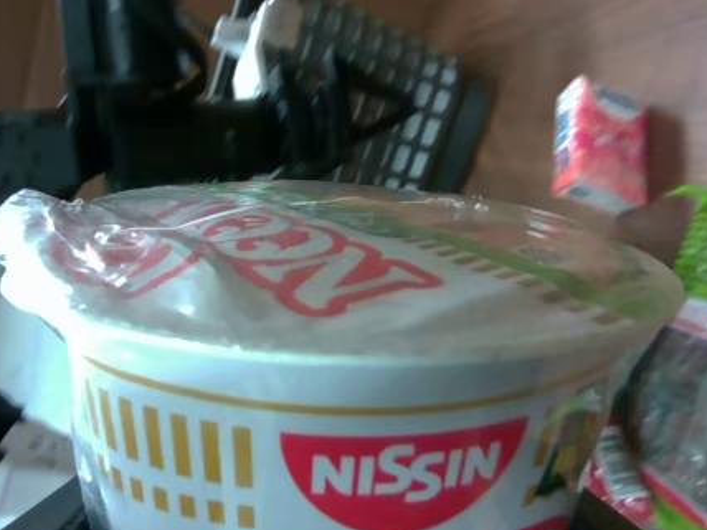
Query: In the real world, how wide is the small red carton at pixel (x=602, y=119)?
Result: approx. 5.4 centimeters
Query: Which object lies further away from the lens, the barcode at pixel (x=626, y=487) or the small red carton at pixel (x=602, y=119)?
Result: the small red carton
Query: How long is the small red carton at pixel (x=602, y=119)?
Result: approx. 7.6 centimeters
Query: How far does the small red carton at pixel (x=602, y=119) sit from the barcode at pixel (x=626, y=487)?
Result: approx. 20.8 centimeters
